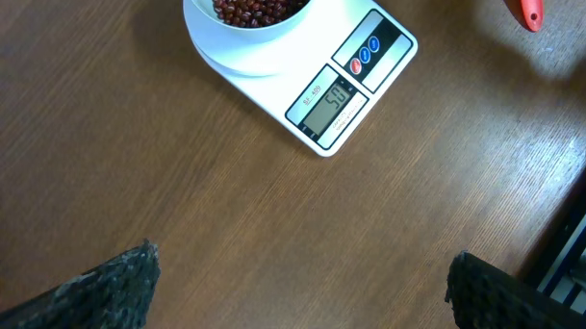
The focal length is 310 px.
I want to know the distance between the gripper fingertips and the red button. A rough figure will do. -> 0.25 meters
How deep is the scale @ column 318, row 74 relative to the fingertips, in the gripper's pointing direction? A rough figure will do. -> 0.24 meters
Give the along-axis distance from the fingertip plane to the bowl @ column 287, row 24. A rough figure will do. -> 0.20 meters
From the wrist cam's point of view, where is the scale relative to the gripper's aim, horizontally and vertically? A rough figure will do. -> 0.01 meters right / 0.01 meters up
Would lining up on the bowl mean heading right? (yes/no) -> no
